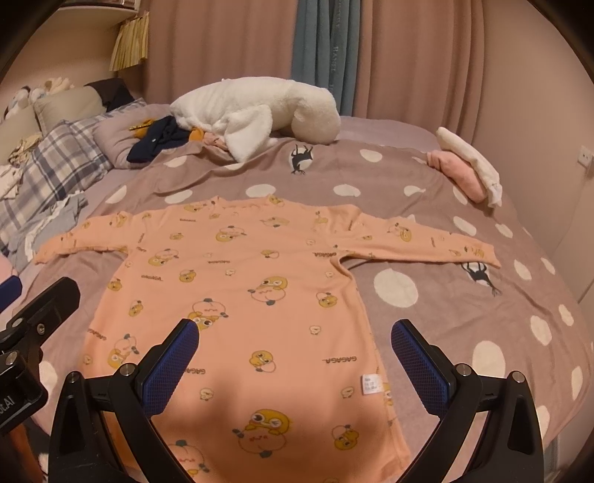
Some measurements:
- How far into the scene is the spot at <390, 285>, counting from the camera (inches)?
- 11.2 inches
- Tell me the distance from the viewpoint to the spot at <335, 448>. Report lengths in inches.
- 5.4 inches
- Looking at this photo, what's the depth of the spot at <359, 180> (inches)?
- 21.2 inches
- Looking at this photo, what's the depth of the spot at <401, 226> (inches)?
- 15.0 inches
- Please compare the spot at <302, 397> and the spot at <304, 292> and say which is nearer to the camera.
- the spot at <302, 397>
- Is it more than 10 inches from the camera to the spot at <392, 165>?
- yep
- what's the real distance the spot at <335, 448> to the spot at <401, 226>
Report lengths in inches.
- 14.1 inches
